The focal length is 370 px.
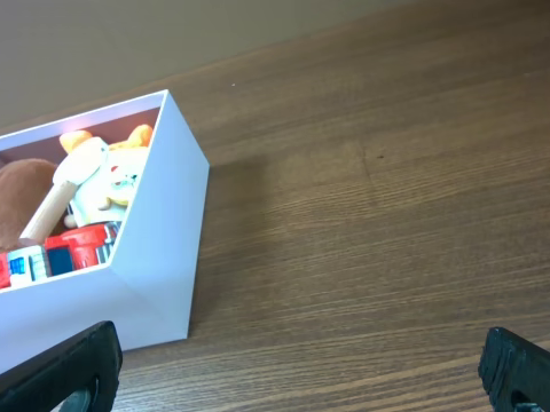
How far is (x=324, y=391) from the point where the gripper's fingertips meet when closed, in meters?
0.140

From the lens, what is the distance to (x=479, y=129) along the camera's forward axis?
31.8cm

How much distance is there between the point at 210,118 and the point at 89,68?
26.0 centimetres

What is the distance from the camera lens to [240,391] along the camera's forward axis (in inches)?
8.98

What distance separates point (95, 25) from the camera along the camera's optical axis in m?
0.553

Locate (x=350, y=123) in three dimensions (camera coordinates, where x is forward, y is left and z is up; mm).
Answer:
(381, -79, 86)

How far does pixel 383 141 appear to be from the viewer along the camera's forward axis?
0.345m

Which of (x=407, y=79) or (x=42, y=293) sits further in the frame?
(x=407, y=79)

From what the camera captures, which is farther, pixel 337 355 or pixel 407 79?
pixel 407 79

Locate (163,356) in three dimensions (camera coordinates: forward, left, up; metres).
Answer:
(0.261, 0.076, -0.103)

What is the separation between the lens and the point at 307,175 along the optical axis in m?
0.344

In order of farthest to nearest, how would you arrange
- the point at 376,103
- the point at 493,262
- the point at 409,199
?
the point at 376,103 → the point at 409,199 → the point at 493,262

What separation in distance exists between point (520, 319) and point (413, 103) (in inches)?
9.53

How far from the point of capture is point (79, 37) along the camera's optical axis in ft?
1.845

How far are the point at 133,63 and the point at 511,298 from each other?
1.943ft

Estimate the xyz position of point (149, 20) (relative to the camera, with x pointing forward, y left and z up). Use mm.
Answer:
(549, 179, 269)

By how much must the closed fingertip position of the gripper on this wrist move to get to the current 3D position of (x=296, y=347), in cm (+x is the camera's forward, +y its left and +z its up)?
(14.1, -0.6, -5.5)

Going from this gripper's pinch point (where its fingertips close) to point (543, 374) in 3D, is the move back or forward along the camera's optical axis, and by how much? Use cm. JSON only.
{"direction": "back", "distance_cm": 2.7}

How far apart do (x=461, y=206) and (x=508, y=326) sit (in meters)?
0.096

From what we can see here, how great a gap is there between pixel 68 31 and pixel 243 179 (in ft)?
1.299

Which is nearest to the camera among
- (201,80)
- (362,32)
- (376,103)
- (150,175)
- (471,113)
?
(150,175)

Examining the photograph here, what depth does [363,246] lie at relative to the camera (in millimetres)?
272

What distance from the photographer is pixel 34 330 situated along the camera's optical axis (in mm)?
241

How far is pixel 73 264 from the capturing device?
244 mm

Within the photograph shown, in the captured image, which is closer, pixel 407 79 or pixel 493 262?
pixel 493 262

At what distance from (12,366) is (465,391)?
0.980ft

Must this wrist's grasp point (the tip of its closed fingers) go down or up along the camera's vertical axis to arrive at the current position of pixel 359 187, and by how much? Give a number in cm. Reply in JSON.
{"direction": "up", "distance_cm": 5.1}
